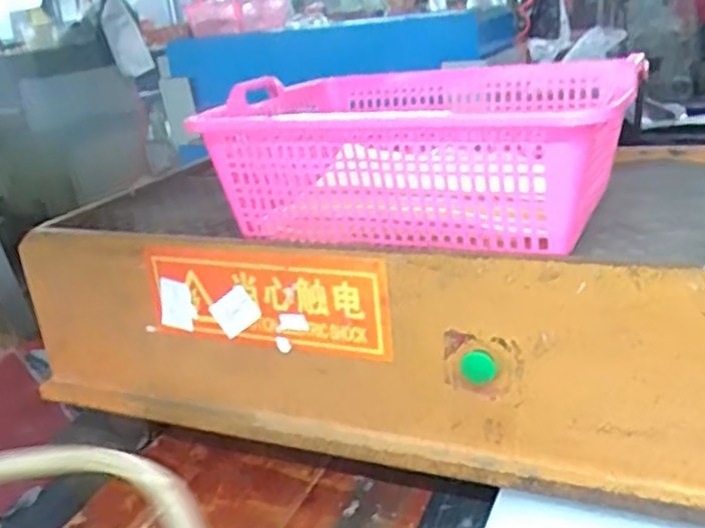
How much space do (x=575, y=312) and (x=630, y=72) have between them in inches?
10.07

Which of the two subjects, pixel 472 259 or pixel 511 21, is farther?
pixel 511 21

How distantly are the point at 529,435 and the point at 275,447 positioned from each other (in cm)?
35.5

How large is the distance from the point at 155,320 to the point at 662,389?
652 millimetres

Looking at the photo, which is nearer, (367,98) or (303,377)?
(303,377)

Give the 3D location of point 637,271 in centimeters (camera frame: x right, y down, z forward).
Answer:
(27.2, 0.7, 66.5)

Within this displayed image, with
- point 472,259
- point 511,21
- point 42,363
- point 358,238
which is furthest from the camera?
point 511,21

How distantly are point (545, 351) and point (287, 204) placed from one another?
34.1 cm

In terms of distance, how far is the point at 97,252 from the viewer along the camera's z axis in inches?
38.92

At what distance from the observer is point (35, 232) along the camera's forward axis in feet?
3.366

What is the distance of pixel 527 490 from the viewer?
0.786 metres

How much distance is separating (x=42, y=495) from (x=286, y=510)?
1174 mm

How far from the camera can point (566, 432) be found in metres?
0.767

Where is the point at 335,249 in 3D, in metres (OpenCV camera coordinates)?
(-0.019, -0.017, 0.818)

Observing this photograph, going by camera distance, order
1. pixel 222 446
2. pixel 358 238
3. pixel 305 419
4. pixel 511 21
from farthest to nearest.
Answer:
pixel 511 21, pixel 222 446, pixel 305 419, pixel 358 238

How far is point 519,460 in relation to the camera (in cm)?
80.4

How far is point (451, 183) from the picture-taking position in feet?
2.364

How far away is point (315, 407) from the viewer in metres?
0.898

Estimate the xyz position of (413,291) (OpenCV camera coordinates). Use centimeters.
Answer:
(6.7, 3.1, 77.2)

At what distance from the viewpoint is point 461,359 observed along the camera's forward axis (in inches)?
30.86

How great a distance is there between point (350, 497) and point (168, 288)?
0.364 metres

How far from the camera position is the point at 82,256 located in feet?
3.339

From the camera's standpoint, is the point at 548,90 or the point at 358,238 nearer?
the point at 358,238
